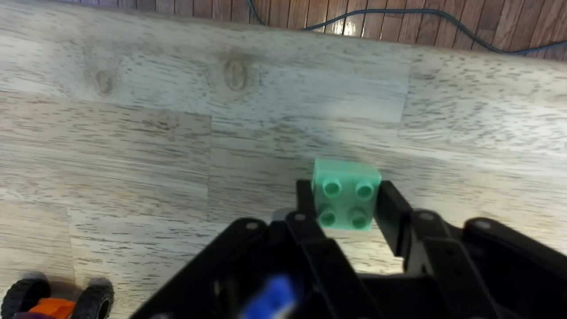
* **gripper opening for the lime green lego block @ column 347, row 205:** 1.2 inches
